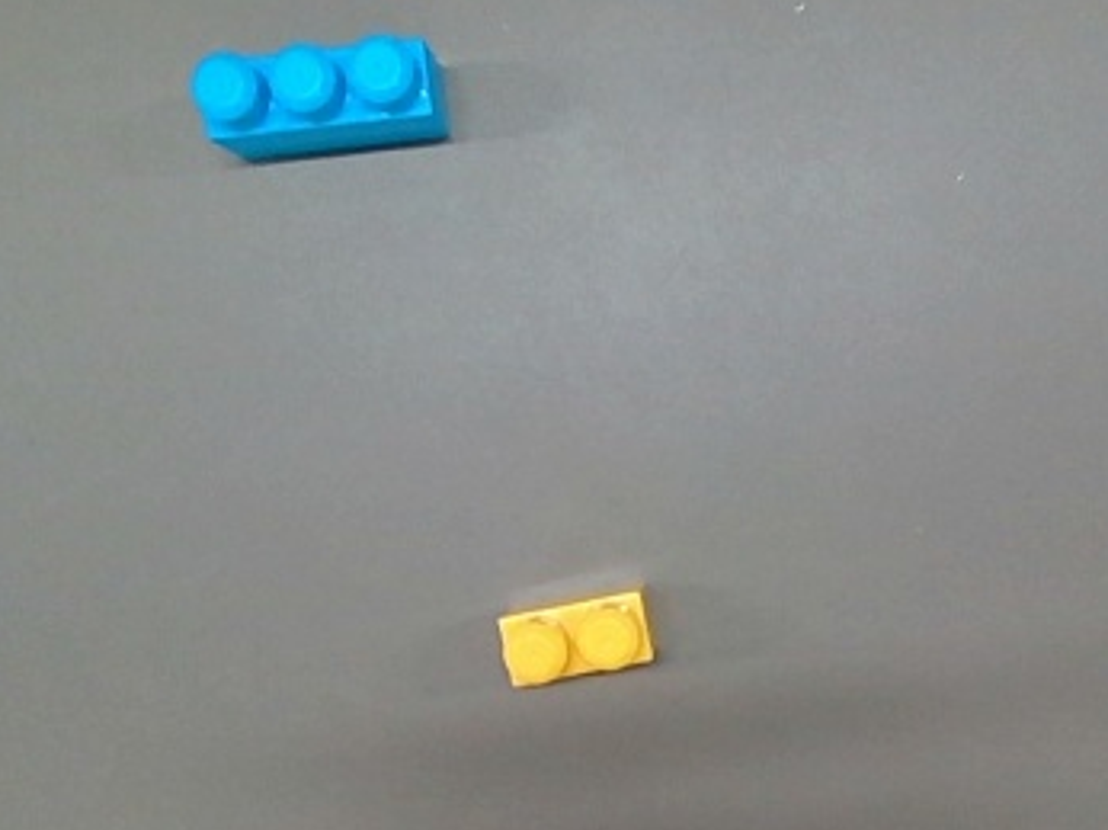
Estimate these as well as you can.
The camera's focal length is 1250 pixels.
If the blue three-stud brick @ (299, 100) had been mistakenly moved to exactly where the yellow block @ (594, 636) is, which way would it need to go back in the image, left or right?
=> Left.
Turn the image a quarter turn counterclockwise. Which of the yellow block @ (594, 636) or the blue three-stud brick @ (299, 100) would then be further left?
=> The blue three-stud brick.
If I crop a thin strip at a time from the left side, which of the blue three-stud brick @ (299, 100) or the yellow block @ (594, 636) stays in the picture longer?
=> The yellow block.
